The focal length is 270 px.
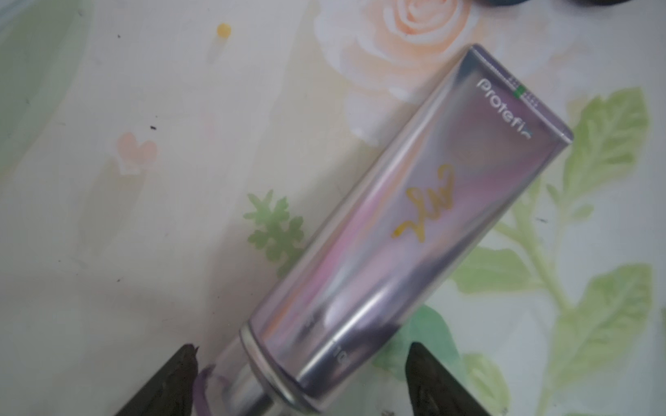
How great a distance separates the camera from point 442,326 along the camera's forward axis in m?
0.11

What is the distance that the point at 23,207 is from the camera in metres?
0.10

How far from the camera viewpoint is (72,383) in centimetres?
9.2

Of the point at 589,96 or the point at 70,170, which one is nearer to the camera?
the point at 70,170

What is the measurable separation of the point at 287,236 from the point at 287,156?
0.096ft

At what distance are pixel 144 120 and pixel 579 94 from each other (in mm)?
174

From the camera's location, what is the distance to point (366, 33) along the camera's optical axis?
11.3 cm

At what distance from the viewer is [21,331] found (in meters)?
0.09

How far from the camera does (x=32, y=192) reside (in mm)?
96

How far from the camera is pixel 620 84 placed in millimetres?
122

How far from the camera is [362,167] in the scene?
108 mm

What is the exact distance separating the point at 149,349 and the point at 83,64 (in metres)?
0.11

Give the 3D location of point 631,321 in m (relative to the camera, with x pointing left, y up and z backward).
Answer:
(-0.112, -0.040, -0.115)

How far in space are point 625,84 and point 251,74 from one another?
150 millimetres

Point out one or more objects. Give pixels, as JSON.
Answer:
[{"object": "tube", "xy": [409, 231]}]

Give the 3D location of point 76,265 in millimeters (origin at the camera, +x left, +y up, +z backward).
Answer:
(98, -20, -95)

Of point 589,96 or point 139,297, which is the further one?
point 589,96
